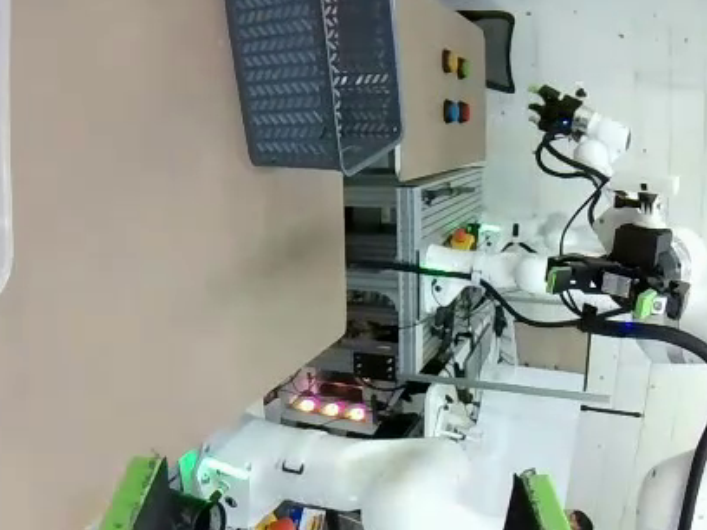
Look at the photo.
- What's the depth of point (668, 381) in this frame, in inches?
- Approximately 103.9 inches.
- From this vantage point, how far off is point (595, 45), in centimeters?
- Approximately 238.5 centimeters.
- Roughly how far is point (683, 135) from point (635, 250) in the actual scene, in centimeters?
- Approximately 203.7 centimeters.
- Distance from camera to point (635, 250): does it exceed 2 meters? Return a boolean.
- False
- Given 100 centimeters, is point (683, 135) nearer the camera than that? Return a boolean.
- False
